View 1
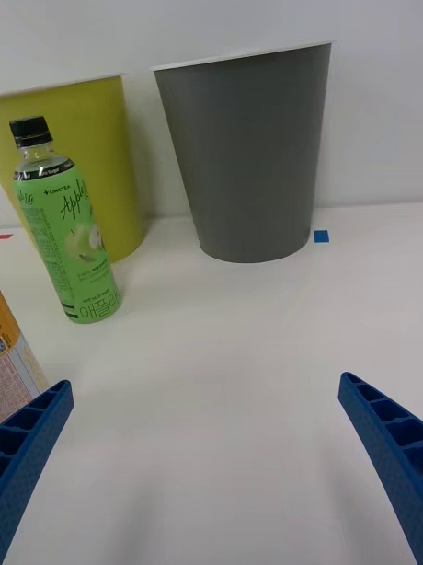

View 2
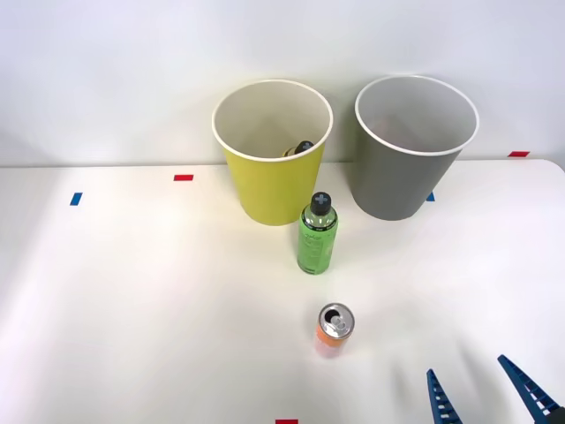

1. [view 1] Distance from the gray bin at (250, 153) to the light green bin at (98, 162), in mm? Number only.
186
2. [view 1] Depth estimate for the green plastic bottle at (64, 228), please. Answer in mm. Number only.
332
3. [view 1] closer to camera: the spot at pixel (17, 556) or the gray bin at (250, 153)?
spot at pixel (17, 556)
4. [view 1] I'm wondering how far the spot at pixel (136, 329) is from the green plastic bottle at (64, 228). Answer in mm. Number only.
123
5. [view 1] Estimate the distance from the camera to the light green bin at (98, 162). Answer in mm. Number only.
433
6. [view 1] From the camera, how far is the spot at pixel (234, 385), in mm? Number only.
298
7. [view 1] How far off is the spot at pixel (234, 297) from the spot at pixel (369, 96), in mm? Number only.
340
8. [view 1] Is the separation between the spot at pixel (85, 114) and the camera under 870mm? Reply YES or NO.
YES
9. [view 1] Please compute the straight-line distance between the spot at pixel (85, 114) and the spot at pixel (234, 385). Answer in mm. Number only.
331
